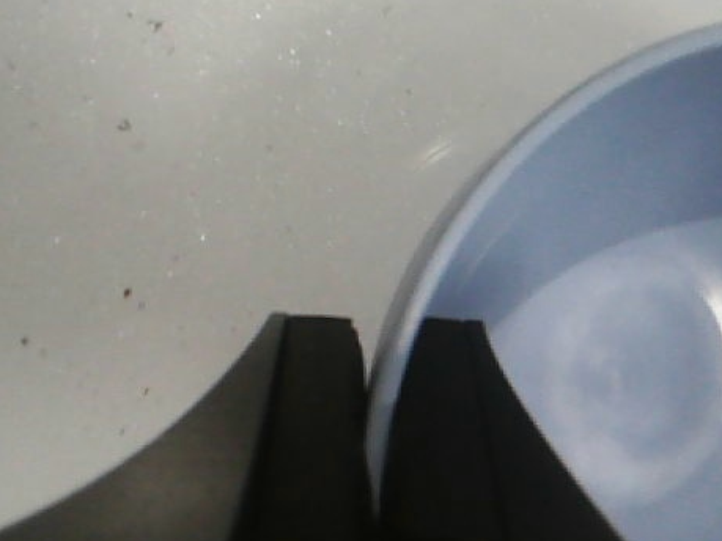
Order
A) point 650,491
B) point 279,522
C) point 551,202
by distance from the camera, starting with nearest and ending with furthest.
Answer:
point 279,522 < point 551,202 < point 650,491

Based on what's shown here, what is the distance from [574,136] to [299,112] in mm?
68

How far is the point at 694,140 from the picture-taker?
0.450 ft

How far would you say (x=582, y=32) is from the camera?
17.3 centimetres

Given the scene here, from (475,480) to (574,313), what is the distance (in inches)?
3.46

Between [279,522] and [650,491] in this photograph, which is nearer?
[279,522]

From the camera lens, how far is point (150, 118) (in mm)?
170

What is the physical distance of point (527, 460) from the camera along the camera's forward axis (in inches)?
3.37

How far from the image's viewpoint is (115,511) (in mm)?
72

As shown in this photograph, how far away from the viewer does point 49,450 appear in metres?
0.18

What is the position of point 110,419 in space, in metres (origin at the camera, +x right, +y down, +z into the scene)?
(-0.055, 0.033, 0.177)

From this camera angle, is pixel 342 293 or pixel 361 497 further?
pixel 342 293

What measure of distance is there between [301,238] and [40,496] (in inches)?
3.16

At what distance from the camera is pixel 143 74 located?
0.17 meters

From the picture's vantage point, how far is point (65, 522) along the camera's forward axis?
0.231 ft

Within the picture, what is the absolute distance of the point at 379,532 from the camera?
8.2 cm

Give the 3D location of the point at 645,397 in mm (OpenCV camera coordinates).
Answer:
(61, 27, 167)

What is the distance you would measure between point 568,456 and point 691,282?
0.04 metres

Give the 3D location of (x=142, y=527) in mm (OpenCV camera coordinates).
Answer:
(-19, 22, 69)

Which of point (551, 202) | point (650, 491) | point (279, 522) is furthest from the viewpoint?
point (650, 491)

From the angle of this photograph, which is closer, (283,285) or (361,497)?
(361,497)

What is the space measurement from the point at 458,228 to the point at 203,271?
0.237 ft

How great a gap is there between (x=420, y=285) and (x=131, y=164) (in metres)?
0.09
